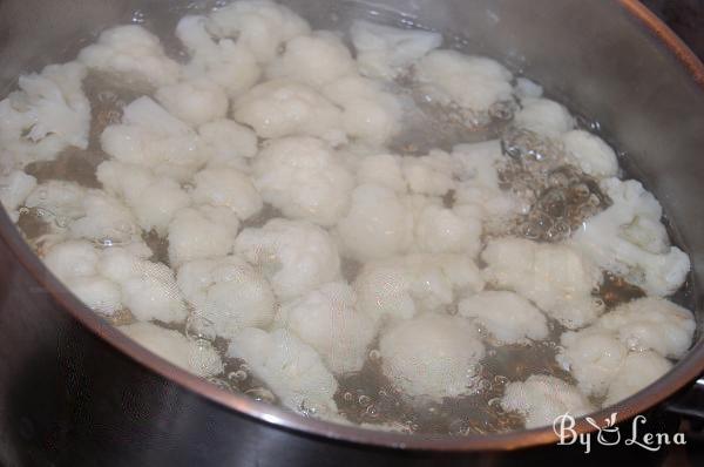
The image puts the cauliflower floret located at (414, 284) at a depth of 45.2 cm.
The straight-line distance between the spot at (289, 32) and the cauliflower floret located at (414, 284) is 16.1 cm.
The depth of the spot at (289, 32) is 55.5 cm.
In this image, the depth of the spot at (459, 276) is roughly 46.3 cm.
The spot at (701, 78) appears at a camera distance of 50.2 cm.
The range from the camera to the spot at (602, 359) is 45.0 cm.
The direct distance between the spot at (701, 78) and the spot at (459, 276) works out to 13.9 cm.
